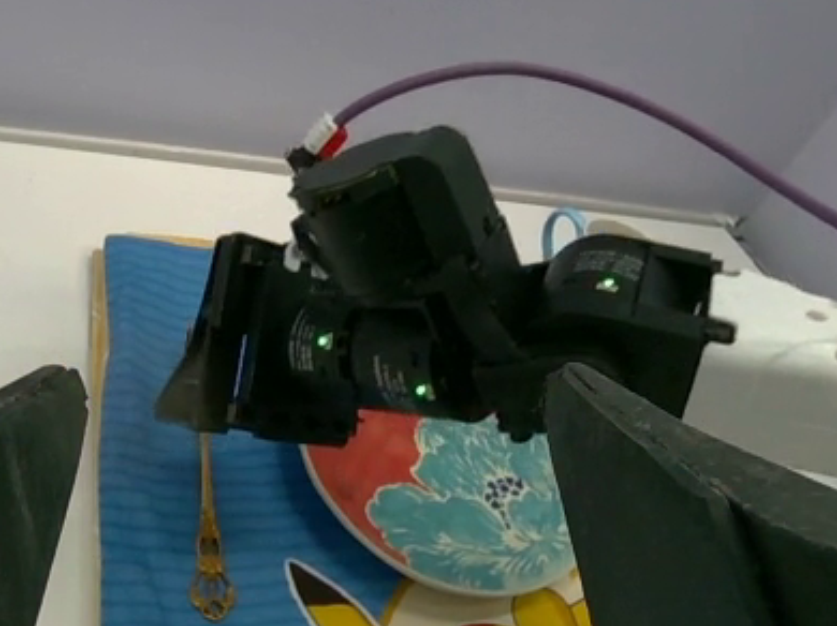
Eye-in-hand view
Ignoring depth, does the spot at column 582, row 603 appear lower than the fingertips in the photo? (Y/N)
Y

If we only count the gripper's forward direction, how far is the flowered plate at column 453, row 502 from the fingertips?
Around 15.5 centimeters

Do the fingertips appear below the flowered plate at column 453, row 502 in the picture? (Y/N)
N

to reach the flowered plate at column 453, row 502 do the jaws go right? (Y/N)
Y

